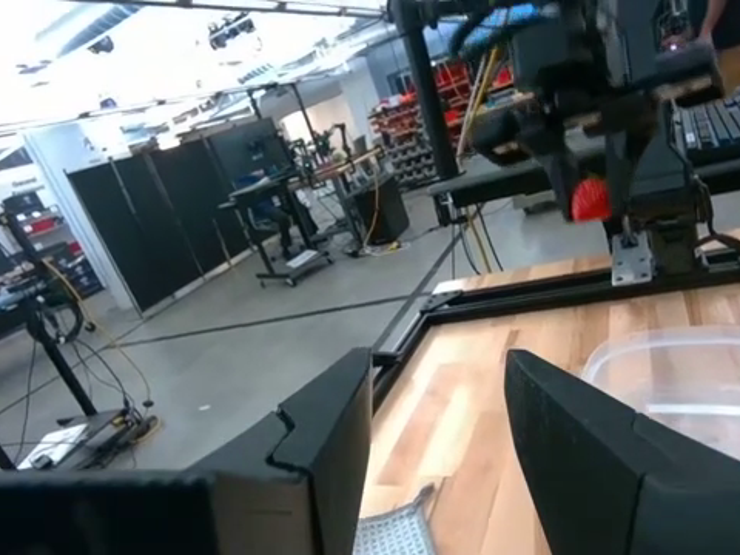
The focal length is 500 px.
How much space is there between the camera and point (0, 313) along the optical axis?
291.7cm

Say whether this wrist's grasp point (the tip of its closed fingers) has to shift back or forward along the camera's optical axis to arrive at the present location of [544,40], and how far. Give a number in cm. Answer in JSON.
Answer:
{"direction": "forward", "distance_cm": 24.4}

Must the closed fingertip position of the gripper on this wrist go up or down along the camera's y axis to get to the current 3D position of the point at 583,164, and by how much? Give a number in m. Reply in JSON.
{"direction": "up", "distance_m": 0.112}

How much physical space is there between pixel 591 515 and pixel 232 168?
6.234 meters

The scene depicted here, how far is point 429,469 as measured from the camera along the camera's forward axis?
1.901ft

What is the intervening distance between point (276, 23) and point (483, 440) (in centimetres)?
641.8

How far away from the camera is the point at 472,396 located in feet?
2.257

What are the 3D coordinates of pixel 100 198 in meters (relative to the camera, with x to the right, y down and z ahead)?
(-2.764, -0.815, 5.252)

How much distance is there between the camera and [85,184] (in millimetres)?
5170

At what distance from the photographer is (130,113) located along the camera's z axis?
18.943 ft

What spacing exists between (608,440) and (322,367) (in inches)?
119.47

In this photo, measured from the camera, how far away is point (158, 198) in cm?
559.4

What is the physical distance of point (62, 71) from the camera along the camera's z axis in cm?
535.9

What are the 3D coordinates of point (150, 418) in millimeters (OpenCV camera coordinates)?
(-1360, 877, 3140)

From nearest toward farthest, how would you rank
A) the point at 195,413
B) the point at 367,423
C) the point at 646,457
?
1. the point at 646,457
2. the point at 367,423
3. the point at 195,413

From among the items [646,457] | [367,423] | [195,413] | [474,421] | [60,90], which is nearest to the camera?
[646,457]

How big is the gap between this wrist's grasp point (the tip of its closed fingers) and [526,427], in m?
0.024

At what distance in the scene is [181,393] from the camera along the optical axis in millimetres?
3420

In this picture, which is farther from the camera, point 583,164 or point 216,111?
point 216,111

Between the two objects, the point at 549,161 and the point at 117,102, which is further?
the point at 117,102

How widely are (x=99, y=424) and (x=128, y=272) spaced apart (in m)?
2.609

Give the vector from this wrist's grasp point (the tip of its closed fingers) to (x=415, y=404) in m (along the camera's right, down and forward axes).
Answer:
(0.052, 0.166, 0.616)

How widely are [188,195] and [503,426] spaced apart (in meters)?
5.775

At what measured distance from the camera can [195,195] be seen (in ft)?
19.176

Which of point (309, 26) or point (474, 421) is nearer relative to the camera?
point (474, 421)

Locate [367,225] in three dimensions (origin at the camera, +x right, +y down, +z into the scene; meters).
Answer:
(-0.018, -0.544, 5.311)
